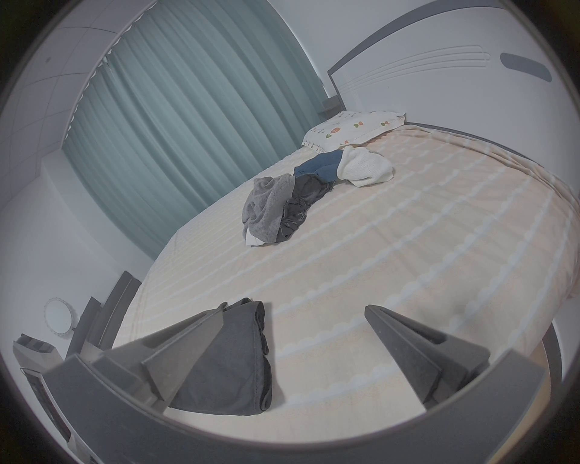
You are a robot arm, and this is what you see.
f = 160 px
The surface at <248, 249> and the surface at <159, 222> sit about 2076 millimetres from each other.
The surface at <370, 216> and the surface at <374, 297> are 181 millimetres apart.
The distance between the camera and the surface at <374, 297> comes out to 205 millimetres.
